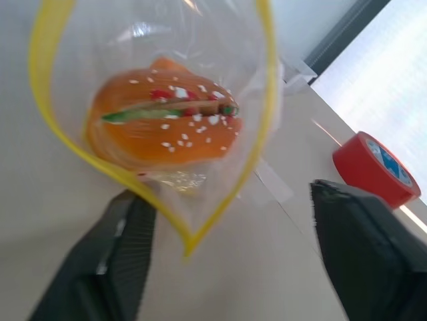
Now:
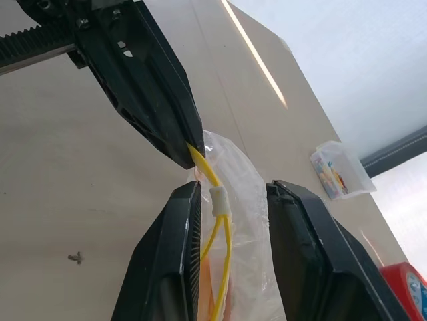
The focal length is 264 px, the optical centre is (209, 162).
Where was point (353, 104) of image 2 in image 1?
[276, 16]
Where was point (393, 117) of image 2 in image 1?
[317, 17]
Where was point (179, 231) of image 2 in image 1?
on the gripper
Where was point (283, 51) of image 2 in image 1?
out of view
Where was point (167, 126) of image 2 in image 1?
moved
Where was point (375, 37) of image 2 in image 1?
out of view
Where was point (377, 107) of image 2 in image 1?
[300, 11]
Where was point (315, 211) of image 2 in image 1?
on the gripper
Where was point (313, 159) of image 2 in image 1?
[245, 62]
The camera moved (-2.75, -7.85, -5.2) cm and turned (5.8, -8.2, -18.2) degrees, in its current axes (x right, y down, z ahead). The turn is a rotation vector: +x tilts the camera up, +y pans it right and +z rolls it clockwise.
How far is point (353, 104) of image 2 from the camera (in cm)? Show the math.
Match in image 1: (276, 16)
Lens distortion: small
With the camera's turn undone = (276, 16) rotated by (-5.8, 8.2, 18.2) degrees = (353, 75)
Parallax in y = 75 - 104 = -29 px
Pixels from centre = 75 - 162 = -87 px
Depth = (focal length * move down - pixels from centre * move ahead) / parallax = (264 * (-7.85) - (-87) * (-5.2)) / (-29) = (-2072.4 - 452.4) / (-29) = -2524.8 / (-29) = 87.1 cm
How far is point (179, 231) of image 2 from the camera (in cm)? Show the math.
Match in image 1: it moves with the camera, so can't triangulate
Depth ≈ 6.8 cm
